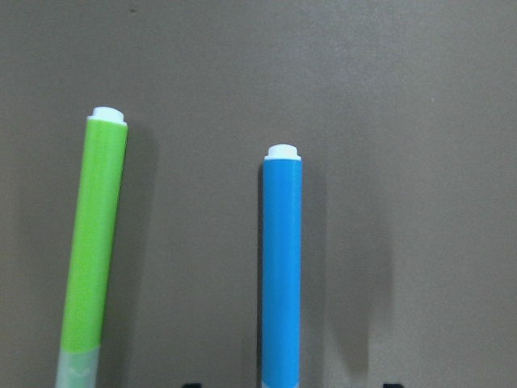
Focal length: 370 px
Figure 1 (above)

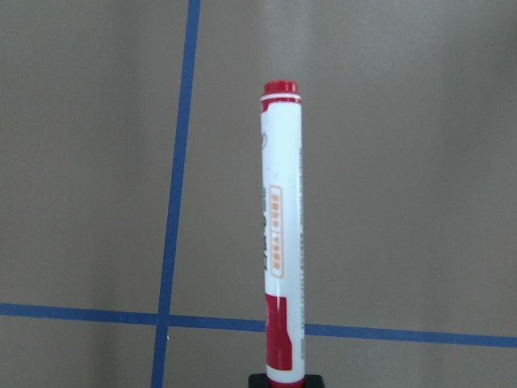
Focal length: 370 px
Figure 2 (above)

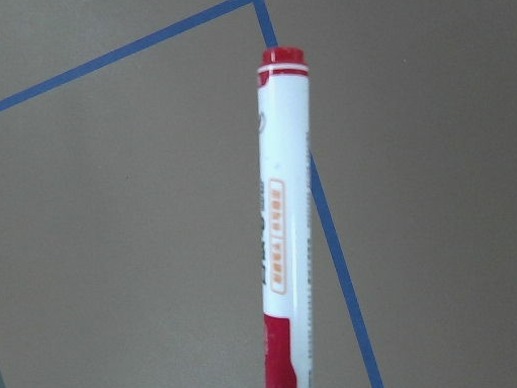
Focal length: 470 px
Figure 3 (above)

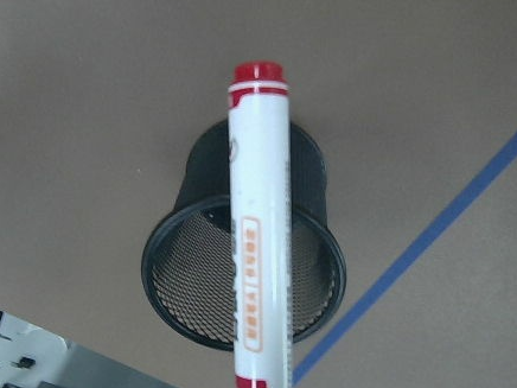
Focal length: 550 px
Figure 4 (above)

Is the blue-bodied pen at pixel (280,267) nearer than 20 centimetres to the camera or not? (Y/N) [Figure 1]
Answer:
Y.
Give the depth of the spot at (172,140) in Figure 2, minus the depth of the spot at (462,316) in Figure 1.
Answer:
16 centimetres.
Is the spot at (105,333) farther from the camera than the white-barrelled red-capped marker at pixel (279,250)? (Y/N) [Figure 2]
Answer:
Y.
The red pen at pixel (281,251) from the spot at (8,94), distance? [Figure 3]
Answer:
45 centimetres.
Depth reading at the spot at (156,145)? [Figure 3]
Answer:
44 centimetres.
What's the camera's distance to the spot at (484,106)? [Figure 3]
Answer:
37 centimetres.
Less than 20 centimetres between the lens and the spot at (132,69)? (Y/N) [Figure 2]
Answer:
N.
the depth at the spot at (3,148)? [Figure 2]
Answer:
31 centimetres.
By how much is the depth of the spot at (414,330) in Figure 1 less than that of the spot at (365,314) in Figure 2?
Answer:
18 centimetres.
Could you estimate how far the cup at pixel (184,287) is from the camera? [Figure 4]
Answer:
29 centimetres.
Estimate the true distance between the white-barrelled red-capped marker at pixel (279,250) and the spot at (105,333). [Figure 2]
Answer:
26 centimetres.
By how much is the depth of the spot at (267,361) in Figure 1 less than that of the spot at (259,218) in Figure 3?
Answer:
27 centimetres.
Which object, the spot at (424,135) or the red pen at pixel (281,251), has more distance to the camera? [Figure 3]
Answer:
The spot at (424,135).
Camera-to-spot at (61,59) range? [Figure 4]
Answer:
31 centimetres.
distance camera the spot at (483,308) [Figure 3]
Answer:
38 centimetres.
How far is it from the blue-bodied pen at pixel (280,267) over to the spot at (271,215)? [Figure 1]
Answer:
2 centimetres.
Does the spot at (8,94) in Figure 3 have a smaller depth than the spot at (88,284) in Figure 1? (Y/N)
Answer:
N.
